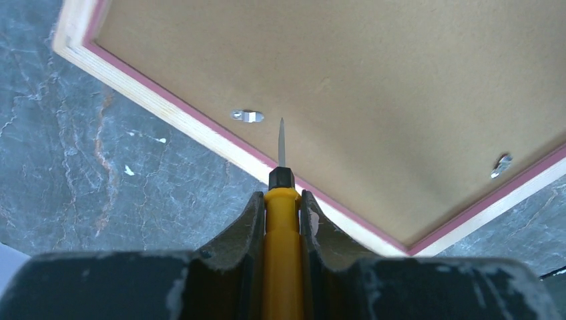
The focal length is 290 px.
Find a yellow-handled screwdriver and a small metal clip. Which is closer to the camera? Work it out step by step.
Yellow-handled screwdriver: at (281, 307), depth: about 8.6 cm
Small metal clip: at (248, 116), depth: about 21.3 cm
Comparison: 8.6 < 21.3
Closer: yellow-handled screwdriver
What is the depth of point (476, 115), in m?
0.205
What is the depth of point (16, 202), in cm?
27.2
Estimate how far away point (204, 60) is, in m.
0.193
